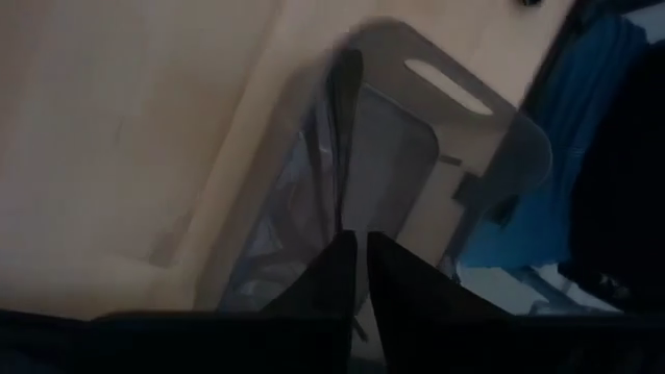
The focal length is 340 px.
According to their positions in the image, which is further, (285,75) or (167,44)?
(285,75)

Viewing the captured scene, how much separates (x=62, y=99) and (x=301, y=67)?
0.126 m

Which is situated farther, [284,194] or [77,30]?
[284,194]

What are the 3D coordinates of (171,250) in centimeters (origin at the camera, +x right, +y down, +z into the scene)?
(-10.0, 3.9, 20.8)

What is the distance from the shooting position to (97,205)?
186 mm

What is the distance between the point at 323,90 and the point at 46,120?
0.148 metres

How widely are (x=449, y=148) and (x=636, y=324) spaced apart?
24.5 centimetres

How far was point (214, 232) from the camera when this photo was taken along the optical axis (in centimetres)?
21.5

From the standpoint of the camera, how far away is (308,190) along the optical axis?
0.230 meters

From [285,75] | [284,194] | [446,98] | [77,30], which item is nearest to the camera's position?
[77,30]

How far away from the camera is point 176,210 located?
0.665 ft

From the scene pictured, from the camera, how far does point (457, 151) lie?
0.271 m

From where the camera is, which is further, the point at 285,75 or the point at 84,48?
the point at 285,75

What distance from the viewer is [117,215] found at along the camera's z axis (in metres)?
0.191

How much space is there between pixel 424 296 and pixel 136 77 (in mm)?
182

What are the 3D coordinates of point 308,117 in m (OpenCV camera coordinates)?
(-0.016, -0.045, 0.217)

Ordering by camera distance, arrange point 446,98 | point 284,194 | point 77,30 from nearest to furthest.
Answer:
point 77,30 → point 284,194 → point 446,98

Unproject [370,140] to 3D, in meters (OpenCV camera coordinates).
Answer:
(0.027, -0.033, 0.239)

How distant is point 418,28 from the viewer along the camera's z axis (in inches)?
8.97

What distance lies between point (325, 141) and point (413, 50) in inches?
3.43

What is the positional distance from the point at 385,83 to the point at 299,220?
4.35 inches

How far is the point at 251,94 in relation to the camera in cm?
20.0

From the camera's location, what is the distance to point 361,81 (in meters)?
0.224
